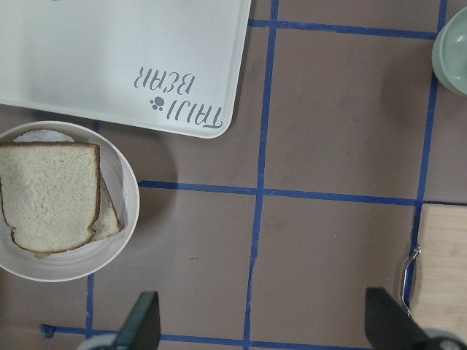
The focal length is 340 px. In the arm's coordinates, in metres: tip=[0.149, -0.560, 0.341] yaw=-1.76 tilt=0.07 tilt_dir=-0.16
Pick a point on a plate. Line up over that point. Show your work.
Plate: pixel (70, 265)
Where the gripper would land: (244, 204)
Error right in the image ≈ -0.254 m
Error up in the image ≈ -0.080 m
Image right, in the arm's axes = (cos(yaw), sin(yaw)) = (cos(-1.76), sin(-1.76)) = (-0.188, -0.982)
Image up, in the arm's axes = (-sin(yaw), cos(yaw)) = (0.982, -0.188)
Move = error right × image right + error up × image up = -0.254 × (-0.188, -0.982) + (-0.080) × (0.982, -0.188) = (-0.031, 0.264) m
Goal = tip + move = (0.149, -0.560) + (-0.031, 0.264) = (0.118, -0.296) m
Length of the move = √((-0.031)² + 0.264²) = 0.266 m
Lined up already (within 0.02 m)? 0.266 ≥ 0.02, so no
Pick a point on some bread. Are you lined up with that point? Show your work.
Bread: pixel (49, 179)
Where the gripper would land: (244, 204)
Error right in the image ≈ -0.244 m
Error up in the image ≈ 0.049 m
Image right, in the arm's axes = (cos(yaw), sin(yaw)) = (cos(-1.76), sin(-1.76)) = (-0.188, -0.982)
Image up, in the arm's axes = (-sin(yaw), cos(yaw)) = (0.982, -0.188)
Move = error right × image right + error up × image up = -0.244 × (-0.188, -0.982) + 0.049 × (0.982, -0.188) = (0.094, 0.230) m
Goal = tip + move = (0.149, -0.560) + (0.094, 0.230) = (0.243, -0.330) m
Length of the move = √(0.094² + 0.230²) = 0.248 m
Lined up (within 0.02 m)? 0.248 ≥ 0.02, so no
